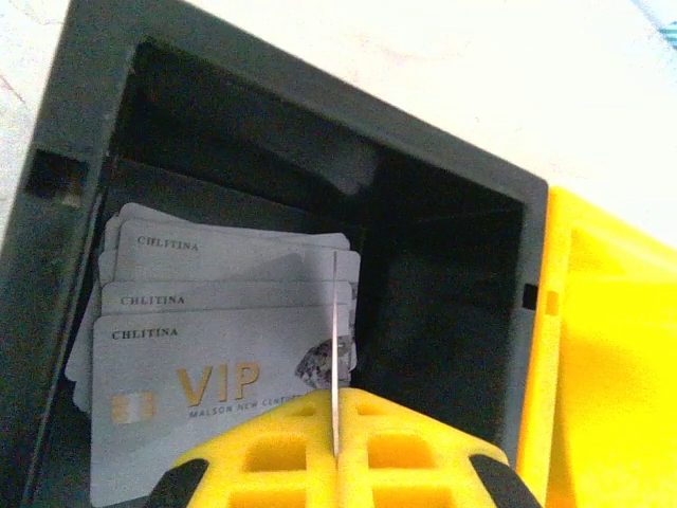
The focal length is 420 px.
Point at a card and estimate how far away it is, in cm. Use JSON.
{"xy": [156, 251], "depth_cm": 12.6}
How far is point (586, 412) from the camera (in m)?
0.199
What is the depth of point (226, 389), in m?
0.135
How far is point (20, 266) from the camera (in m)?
0.056
